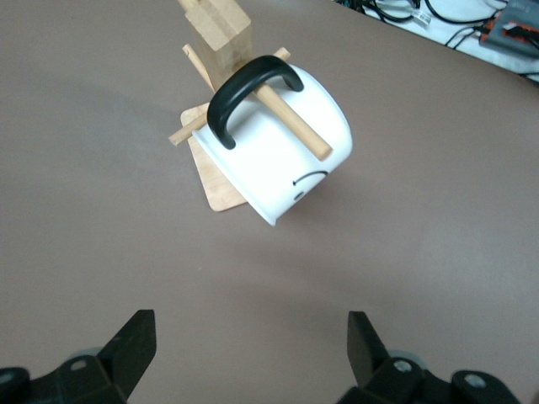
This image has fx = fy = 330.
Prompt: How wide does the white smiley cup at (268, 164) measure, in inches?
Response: approximately 3.4 in

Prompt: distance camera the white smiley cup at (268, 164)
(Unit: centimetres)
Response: approximately 21.4 cm

